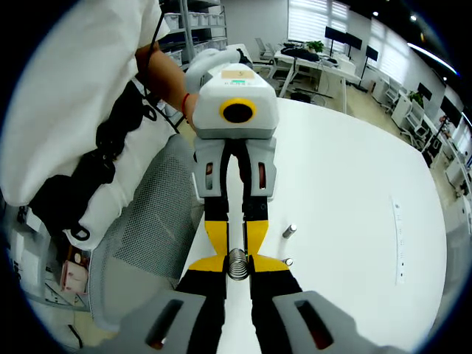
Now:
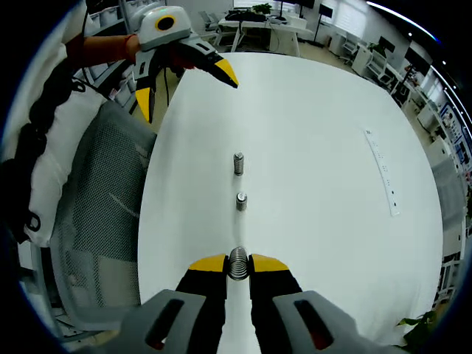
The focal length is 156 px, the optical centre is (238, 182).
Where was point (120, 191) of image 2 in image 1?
[174, 222]
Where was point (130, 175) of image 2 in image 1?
[186, 210]
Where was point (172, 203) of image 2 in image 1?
hidden
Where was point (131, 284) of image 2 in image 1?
hidden
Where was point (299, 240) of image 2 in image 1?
hidden
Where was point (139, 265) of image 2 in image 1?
hidden
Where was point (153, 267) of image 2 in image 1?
hidden
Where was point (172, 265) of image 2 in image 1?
hidden
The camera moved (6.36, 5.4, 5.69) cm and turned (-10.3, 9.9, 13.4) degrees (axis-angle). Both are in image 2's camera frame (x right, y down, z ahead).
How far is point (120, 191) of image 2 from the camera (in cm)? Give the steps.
In image 1: (174, 222)
Lens distortion: too large to triangulate
Depth by eye ≈ 25.6 cm
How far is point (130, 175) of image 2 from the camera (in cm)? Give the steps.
In image 1: (186, 210)
Lens distortion: too large to triangulate
Depth by eye ≈ 28.3 cm
